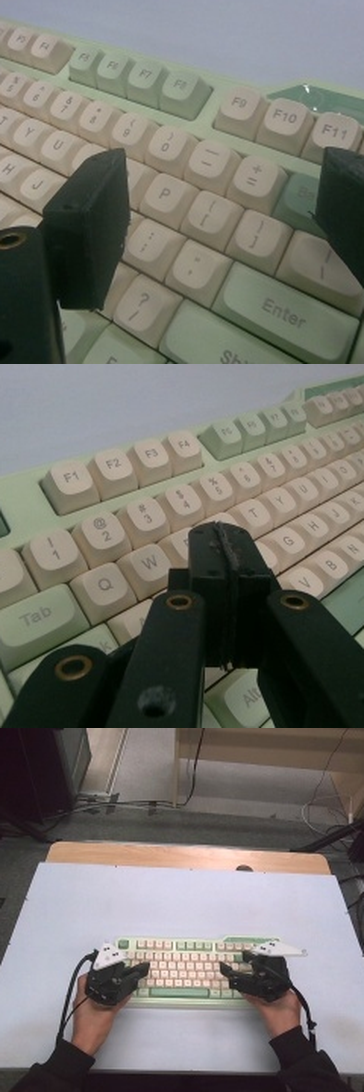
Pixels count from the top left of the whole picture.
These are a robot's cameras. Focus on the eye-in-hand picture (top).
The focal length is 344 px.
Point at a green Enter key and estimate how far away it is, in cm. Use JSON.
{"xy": [284, 307], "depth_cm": 10.1}
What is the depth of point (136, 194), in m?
0.130
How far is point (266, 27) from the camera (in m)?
0.218
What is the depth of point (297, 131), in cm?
12.5
